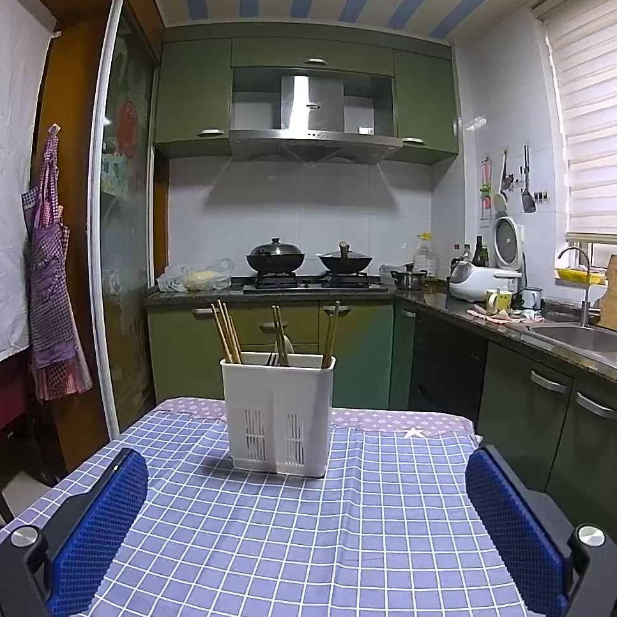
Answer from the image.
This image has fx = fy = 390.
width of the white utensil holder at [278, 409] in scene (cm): 13.8
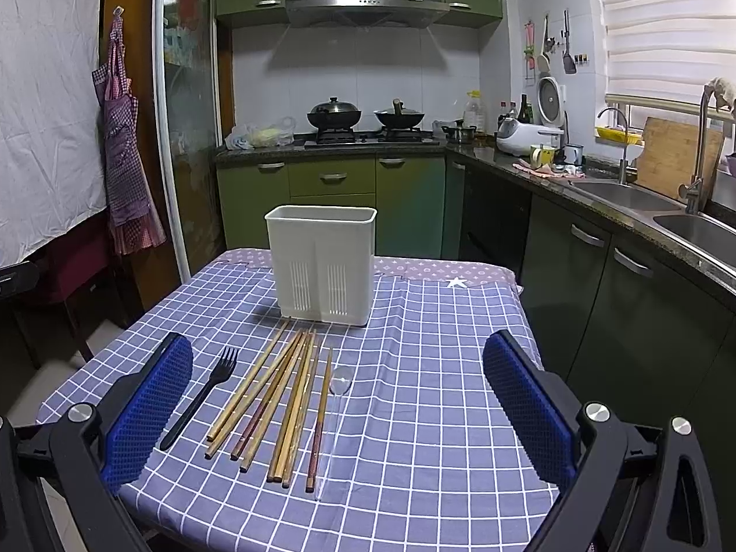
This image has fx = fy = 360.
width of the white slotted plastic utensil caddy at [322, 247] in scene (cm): 13.9
